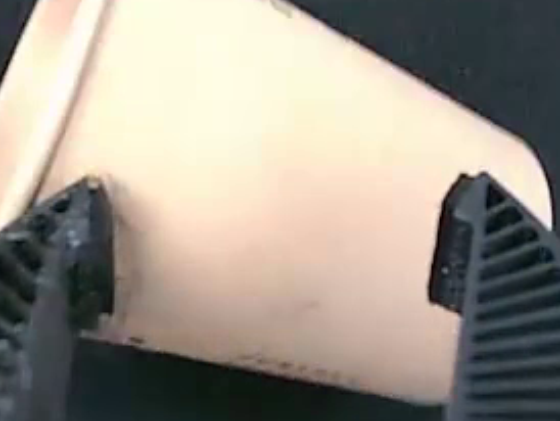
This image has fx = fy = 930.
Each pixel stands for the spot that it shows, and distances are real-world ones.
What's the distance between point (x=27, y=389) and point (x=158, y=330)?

50 millimeters

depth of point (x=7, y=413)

96 millimeters

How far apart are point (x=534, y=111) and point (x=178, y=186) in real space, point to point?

123 millimeters

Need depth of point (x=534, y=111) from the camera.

230 millimeters

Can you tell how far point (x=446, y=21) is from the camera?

227 millimeters

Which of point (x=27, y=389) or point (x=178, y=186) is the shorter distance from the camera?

Point (x=27, y=389)

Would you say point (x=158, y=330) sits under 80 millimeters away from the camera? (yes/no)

No

